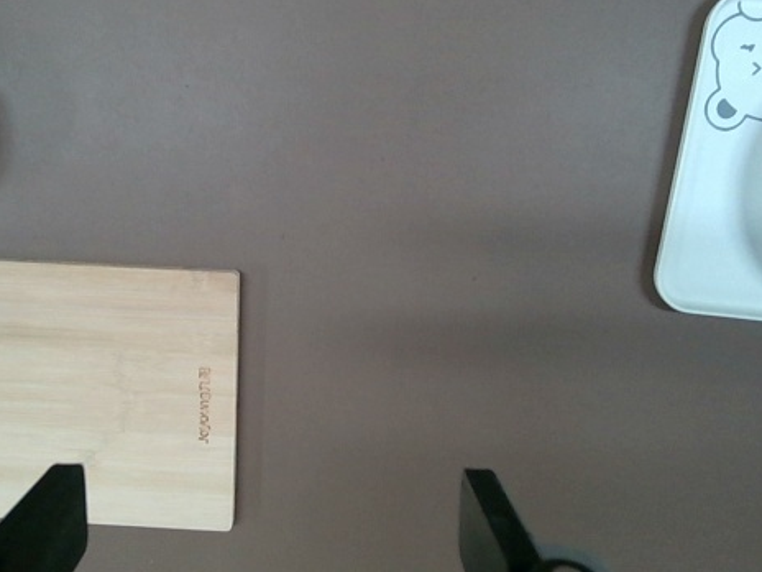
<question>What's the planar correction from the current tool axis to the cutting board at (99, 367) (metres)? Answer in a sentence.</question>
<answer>You'd move 0.177 m to the left and 0.062 m down.</answer>
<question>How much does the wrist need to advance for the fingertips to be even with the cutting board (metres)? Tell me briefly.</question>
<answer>Looks like 0.384 m.</answer>
